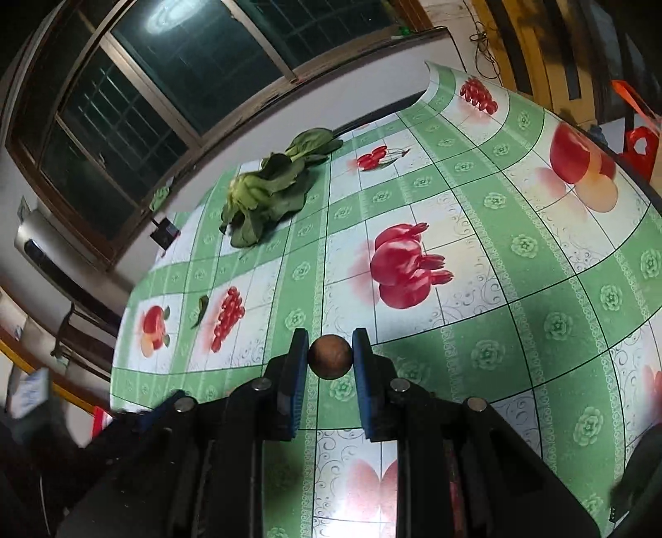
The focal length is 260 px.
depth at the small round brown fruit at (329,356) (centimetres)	11
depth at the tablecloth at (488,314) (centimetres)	14
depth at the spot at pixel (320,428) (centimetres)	15
